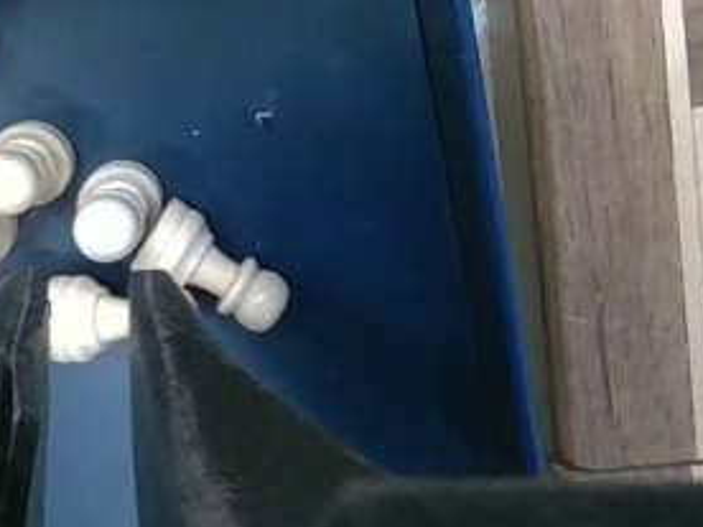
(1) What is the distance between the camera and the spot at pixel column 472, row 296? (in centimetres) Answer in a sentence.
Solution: I'd estimate 21.0 centimeters.
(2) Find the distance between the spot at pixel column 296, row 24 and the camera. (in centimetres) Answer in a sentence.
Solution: It's 19.9 centimeters away.
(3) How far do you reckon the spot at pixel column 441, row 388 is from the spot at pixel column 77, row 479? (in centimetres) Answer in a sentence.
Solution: The distance is about 7.3 centimeters.
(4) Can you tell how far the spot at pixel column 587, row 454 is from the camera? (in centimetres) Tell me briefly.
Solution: Around 19.9 centimeters.
